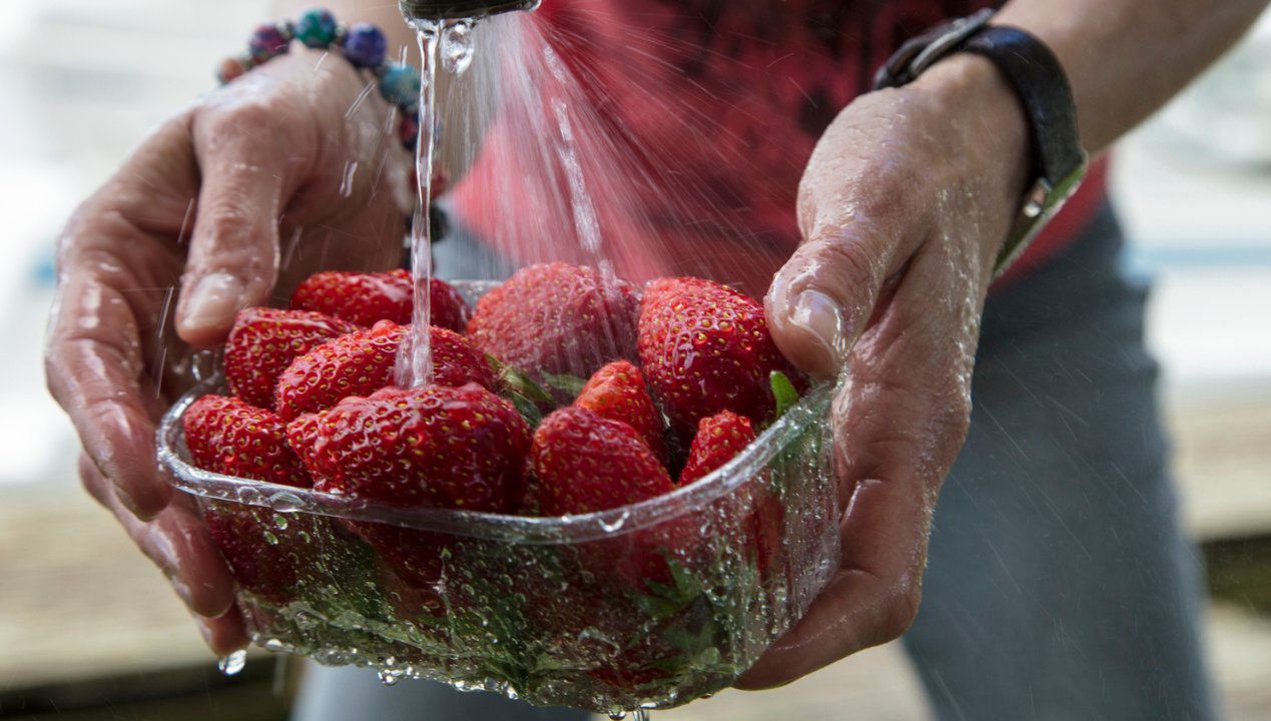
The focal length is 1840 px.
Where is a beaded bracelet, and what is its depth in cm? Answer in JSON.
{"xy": [354, 51], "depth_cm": 59.5}
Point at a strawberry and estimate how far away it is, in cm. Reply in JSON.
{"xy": [420, 447], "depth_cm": 41.6}
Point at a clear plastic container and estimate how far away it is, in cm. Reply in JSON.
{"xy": [540, 574], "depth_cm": 40.7}
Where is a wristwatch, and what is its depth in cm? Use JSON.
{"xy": [1035, 100], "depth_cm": 52.2}
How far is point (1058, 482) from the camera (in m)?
0.56
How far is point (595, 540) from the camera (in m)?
0.40
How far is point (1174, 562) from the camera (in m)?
0.56
